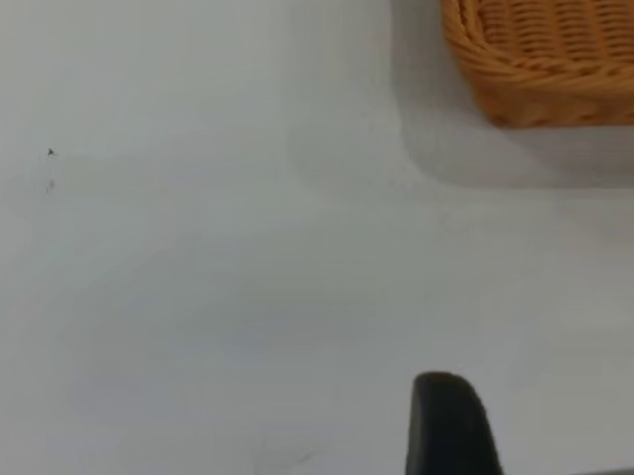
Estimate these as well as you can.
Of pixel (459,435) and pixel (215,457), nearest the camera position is pixel (459,435).
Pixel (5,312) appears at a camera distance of 46.2cm.
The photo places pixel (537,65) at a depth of 42.1cm.
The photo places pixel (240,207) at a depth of 49.1cm.
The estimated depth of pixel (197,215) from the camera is 48.9cm.
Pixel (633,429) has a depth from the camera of 44.2cm.
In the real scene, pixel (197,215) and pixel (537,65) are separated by 18.9cm, point to point.
